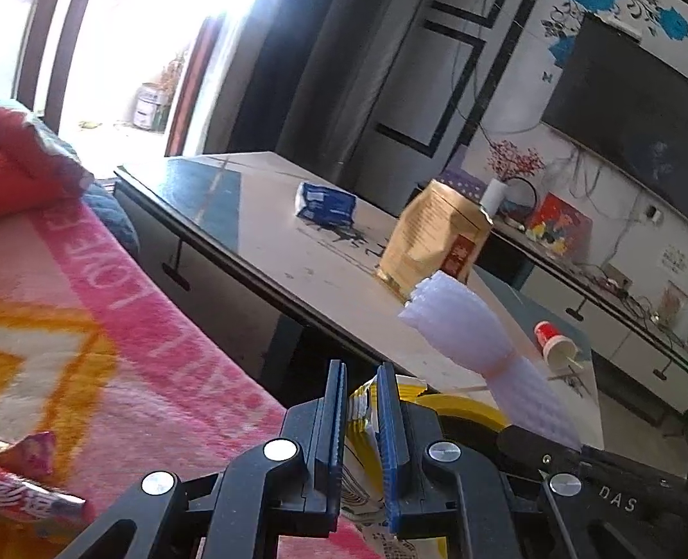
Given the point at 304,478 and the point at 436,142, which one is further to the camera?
the point at 436,142

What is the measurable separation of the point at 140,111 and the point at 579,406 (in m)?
3.114

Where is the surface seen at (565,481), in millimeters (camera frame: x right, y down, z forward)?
(45, 42, 65)

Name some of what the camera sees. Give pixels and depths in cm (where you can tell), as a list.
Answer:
- wall [653, 126]: 152.7 cm
- red candy wrapper [11, 490]
- pink blanket [159, 343]: 30.3 cm

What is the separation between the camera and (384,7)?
1768mm

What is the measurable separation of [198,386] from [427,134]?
2.293 meters

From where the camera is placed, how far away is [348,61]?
1948 mm

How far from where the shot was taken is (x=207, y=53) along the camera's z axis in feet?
5.216

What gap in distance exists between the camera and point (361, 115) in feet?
6.852

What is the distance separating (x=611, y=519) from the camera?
0.050 meters

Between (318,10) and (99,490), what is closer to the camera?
(99,490)

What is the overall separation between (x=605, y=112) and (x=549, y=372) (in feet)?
5.554

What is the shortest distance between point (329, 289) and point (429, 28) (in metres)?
2.096

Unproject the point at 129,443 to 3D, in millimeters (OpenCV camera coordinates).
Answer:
(-143, 108, 217)

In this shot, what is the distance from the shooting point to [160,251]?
0.858 metres

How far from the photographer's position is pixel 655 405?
162.8 centimetres

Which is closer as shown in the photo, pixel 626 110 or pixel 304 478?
pixel 304 478

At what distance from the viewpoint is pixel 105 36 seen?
1682mm
